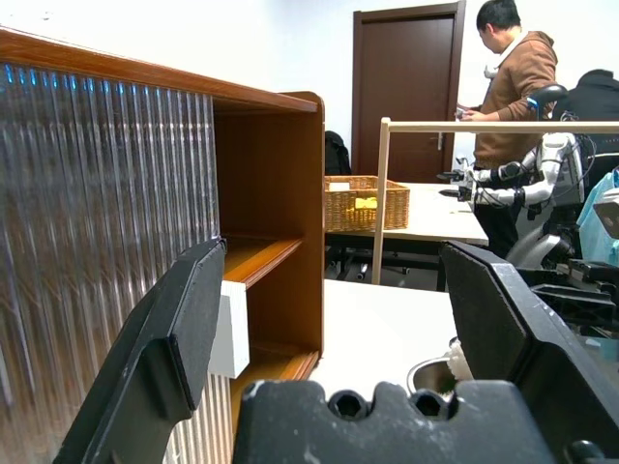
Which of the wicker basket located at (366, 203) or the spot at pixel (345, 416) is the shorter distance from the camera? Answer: The spot at pixel (345, 416) sits closer.
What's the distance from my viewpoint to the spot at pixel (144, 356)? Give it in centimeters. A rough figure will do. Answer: Roughly 7 centimeters from the viewpoint.
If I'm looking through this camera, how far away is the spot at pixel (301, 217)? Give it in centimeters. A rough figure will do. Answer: About 52 centimeters.
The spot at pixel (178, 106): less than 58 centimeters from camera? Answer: yes
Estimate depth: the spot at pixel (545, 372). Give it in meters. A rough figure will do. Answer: 0.07 meters, roughly.
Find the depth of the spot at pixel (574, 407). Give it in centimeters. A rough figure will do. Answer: About 7 centimeters.
